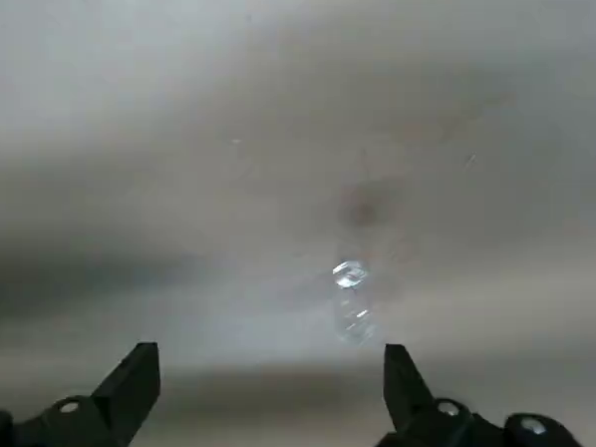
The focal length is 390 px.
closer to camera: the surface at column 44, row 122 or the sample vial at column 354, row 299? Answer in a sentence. When the surface at column 44, row 122 and the sample vial at column 354, row 299 are compared by distance to the camera, the closer is the surface at column 44, row 122.
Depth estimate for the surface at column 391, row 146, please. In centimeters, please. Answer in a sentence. Looking through the camera, the surface at column 391, row 146 is about 28.3 cm away.
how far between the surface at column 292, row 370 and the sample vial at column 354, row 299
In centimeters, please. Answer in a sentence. The distance from the surface at column 292, row 370 to the sample vial at column 354, row 299 is 11.5 cm.
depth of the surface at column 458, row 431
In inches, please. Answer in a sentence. The surface at column 458, row 431 has a depth from the camera of 3.4 in.
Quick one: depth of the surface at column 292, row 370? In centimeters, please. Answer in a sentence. Looking through the camera, the surface at column 292, row 370 is about 40.6 cm away.
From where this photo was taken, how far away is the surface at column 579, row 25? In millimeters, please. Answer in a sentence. From the lens, the surface at column 579, row 25 is about 239 mm away.
